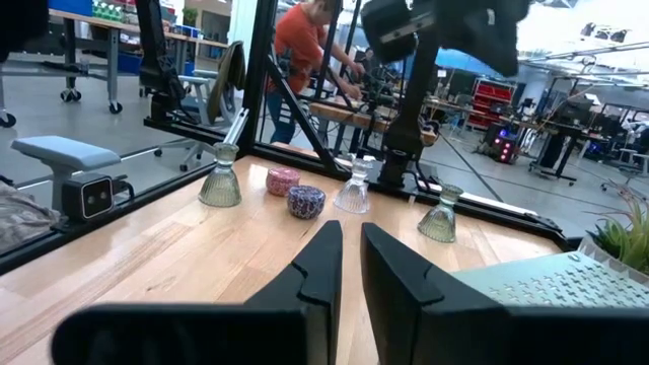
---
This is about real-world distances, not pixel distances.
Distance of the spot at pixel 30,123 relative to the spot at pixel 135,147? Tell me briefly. Best guess: 0.91m.
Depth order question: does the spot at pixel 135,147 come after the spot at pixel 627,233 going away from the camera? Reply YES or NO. YES
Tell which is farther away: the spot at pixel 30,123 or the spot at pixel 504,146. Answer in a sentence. The spot at pixel 504,146 is the farther one.
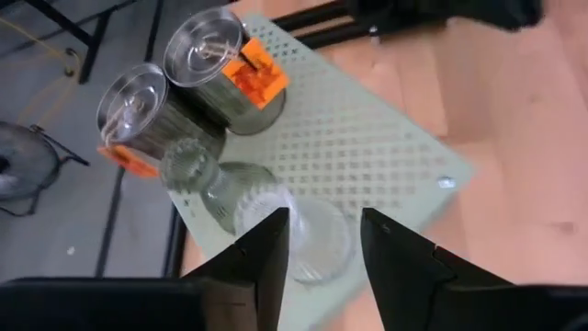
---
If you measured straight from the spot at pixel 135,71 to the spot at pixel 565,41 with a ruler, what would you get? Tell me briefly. Estimated: 0.48m.
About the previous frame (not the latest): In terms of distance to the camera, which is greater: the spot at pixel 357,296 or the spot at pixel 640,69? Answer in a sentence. The farther one is the spot at pixel 640,69.
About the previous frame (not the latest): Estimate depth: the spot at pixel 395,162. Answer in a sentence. It's 0.75m away.
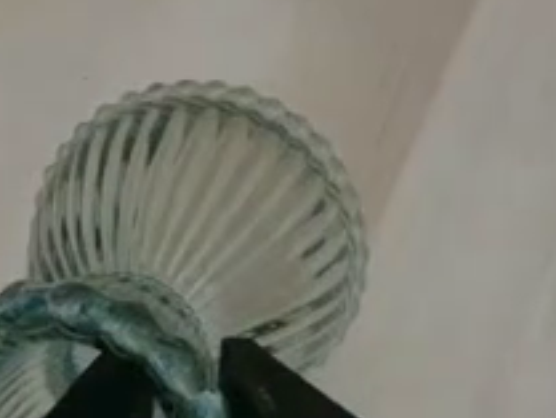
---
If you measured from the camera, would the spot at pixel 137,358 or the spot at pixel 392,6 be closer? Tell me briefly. Should be the spot at pixel 137,358.
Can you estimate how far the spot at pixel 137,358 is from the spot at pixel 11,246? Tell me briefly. Around 0.16m, point to point.
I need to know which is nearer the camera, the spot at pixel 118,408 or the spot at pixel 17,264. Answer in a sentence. The spot at pixel 118,408 is closer.
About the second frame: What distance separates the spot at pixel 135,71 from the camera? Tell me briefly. Around 0.26m.
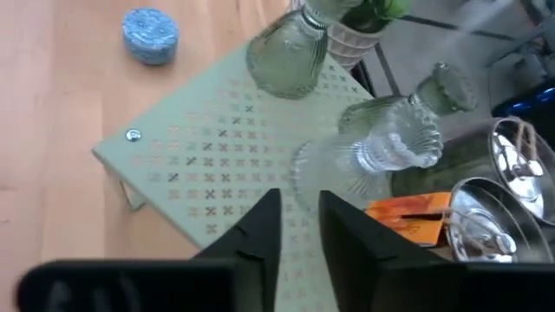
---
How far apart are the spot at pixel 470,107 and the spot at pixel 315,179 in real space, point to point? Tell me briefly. About 0.12m.
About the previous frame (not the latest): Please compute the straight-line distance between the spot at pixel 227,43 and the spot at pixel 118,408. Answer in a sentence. The distance is about 0.20m.
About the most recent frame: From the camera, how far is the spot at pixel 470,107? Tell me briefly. Estimated at 0.19m.
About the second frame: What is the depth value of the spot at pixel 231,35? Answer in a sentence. Its depth is about 0.23m.
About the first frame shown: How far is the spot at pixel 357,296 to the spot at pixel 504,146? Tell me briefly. Around 5.05m, point to point.
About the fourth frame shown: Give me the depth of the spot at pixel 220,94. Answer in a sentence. The spot at pixel 220,94 sits about 0.21m away.
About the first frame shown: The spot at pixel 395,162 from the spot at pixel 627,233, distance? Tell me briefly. Approximately 0.44m.
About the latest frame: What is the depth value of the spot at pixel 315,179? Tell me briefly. Roughly 0.22m from the viewpoint.
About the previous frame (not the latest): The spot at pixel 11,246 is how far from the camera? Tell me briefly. Depth: 0.25m.
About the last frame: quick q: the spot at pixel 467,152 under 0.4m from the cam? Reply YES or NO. YES
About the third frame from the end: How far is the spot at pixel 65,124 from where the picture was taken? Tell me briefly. About 2.23m from the camera.
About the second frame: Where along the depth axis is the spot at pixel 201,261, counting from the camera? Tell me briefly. Somewhere near 0.43m.
